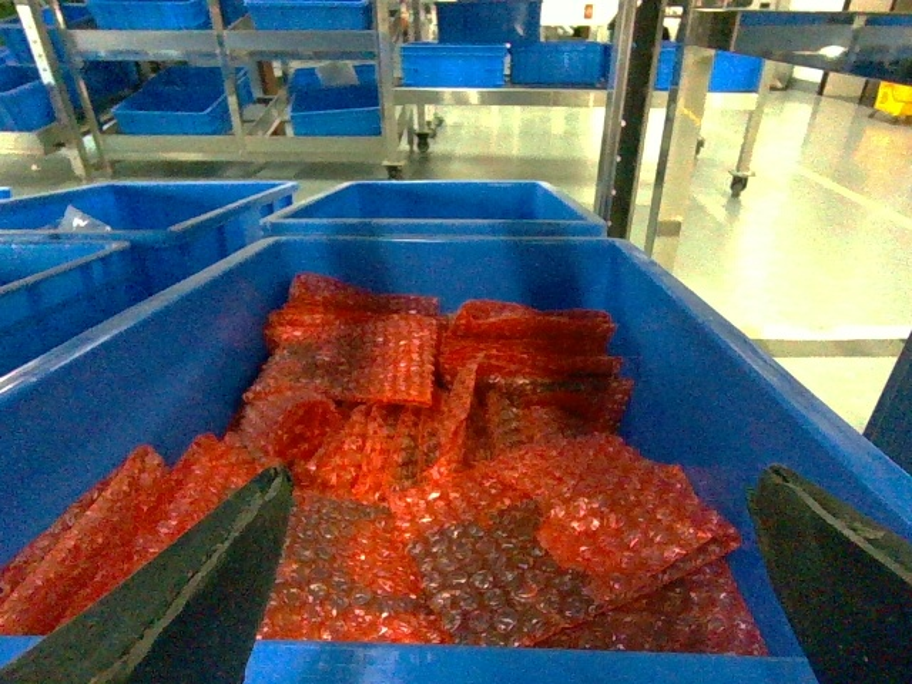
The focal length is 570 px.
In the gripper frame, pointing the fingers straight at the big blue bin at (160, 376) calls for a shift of 0.20 metres to the left and 0.12 metres down.
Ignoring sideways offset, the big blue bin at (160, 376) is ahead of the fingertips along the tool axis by 0.21 metres.
